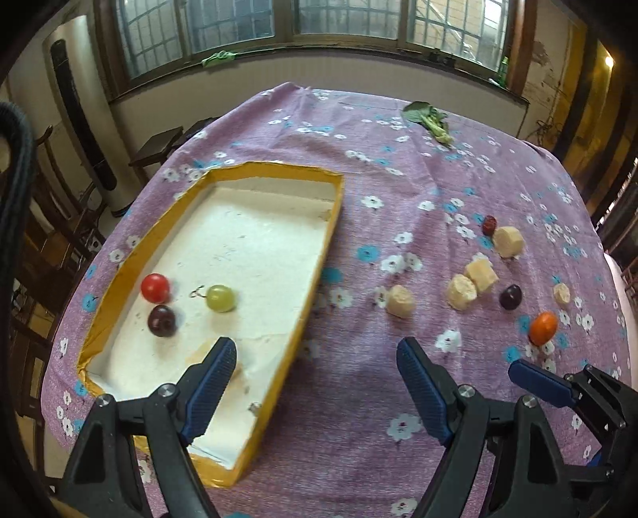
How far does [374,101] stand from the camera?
0.508 meters

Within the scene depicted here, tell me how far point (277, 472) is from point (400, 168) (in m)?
0.390

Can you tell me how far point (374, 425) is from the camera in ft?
0.505

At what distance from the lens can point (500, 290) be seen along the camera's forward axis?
0.212 metres

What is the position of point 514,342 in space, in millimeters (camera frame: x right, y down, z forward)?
(202, 69, 179)

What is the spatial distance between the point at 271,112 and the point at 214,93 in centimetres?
104.5

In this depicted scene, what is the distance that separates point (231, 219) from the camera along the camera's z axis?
271 millimetres

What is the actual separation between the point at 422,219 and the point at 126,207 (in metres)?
2.037

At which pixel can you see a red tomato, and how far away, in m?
(154,288), 0.195 m

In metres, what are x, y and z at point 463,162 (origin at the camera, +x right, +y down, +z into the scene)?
(0.270, -0.205, 0.352)

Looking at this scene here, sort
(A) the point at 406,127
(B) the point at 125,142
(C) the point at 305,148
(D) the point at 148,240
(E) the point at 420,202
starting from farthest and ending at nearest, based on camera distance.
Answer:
1. (B) the point at 125,142
2. (A) the point at 406,127
3. (C) the point at 305,148
4. (E) the point at 420,202
5. (D) the point at 148,240

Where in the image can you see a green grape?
(220, 298)

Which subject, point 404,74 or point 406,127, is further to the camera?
point 404,74

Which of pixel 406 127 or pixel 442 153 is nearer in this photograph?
pixel 442 153

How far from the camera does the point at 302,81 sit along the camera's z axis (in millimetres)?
995

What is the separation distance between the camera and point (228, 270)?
232 millimetres

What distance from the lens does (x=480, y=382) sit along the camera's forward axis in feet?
0.536

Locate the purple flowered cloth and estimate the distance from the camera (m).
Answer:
[399, 179], 0.299 m

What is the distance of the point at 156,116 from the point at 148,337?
1.772m

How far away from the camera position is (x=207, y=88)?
1.031 m

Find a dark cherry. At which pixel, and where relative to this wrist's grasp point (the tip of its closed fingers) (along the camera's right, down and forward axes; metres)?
[162,320], offset (-0.132, 0.005, 0.050)
